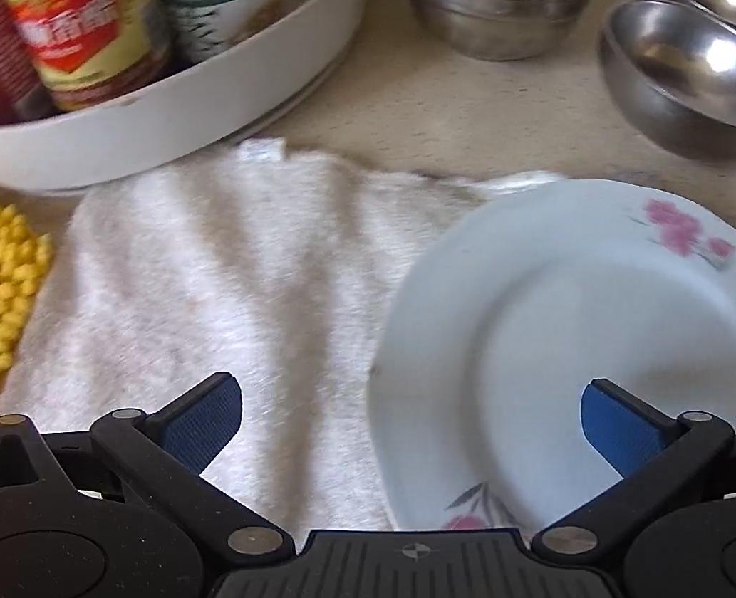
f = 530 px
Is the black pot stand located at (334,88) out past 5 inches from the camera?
not in the image

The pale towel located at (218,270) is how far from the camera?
8.0 inches

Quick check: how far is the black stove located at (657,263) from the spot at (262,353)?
no black stove visible

